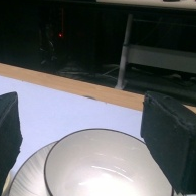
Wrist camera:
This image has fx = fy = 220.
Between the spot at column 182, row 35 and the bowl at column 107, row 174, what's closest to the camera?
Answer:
the bowl at column 107, row 174
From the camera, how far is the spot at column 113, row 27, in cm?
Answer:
approx. 191.9 cm
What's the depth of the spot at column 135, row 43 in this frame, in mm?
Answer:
approx. 1770 mm
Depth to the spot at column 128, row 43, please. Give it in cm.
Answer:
approx. 169.4 cm
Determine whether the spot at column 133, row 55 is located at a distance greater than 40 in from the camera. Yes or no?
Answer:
yes
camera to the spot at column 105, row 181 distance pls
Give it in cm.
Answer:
approx. 25.7 cm
